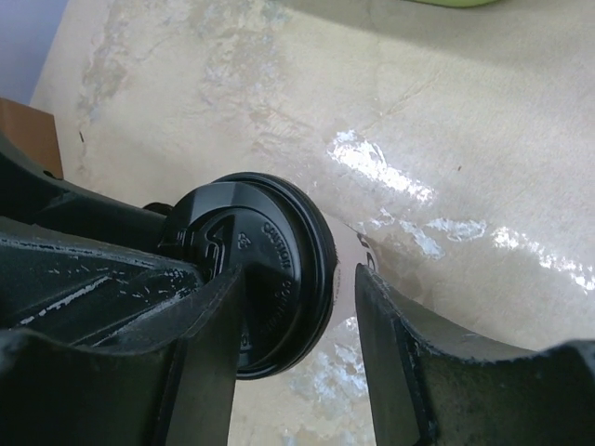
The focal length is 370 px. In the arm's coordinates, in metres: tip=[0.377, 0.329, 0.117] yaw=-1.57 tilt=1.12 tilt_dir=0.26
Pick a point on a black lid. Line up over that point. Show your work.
Black lid: pixel (253, 220)
Where the gripper would land: (301, 272)
Offset right in the picture ~ -0.013 m
Offset up in the picture ~ 0.020 m
Picture right, in the arm's axes = (cos(yaw), sin(yaw)) = (cos(-1.57), sin(-1.57)) = (0.001, -1.000)
Picture up, in the arm's axes = (-sin(yaw), cos(yaw)) = (1.000, 0.001)
Move = offset right * picture right + offset up * picture up = -0.013 * (0.001, -1.000) + 0.020 * (1.000, 0.001) = (0.020, 0.013) m
Target = tip + move = (0.377, 0.329) + (0.020, 0.013) = (0.397, 0.342) m
Length of the move = sqrt(0.020**2 + 0.013**2) = 0.024 m
Lined up before moving (within 0.02 m)? 0.024 >= 0.02, so no
